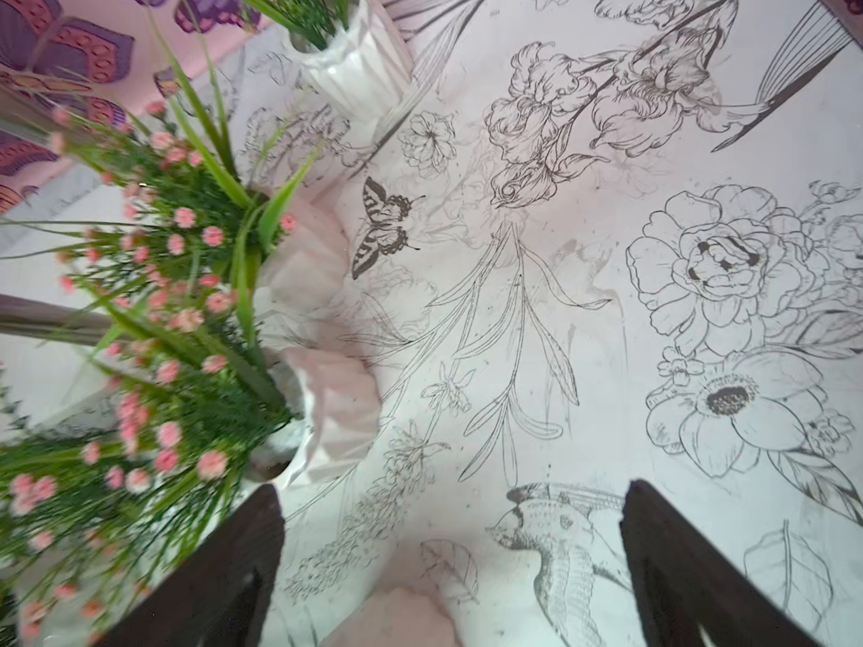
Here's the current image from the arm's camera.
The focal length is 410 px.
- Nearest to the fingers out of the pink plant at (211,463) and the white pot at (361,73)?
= pink plant
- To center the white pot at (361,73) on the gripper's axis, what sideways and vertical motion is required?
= 0.079 m to the left; 0.075 m up
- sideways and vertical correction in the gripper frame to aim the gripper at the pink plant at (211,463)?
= 0.108 m to the left; 0.064 m down
